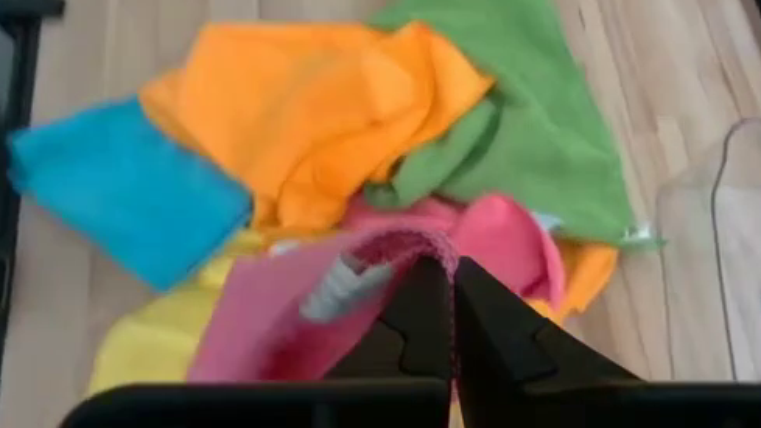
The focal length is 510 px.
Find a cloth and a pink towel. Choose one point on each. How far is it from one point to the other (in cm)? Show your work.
Cloth: at (128, 187), depth ≈ 39.6 cm
Pink towel: at (492, 228), depth ≈ 37.9 cm
Offset in the image plane ≈ 28.5 cm
Depth offset = 39.6 - 37.9 = 1.7 cm
Straight-line distance = √(offset in the image plane² + depth offset²) = √(28.5² + 1.7²) = 28.6 cm
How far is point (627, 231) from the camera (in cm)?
40.5
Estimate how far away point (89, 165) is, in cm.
40.2
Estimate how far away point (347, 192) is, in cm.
40.9
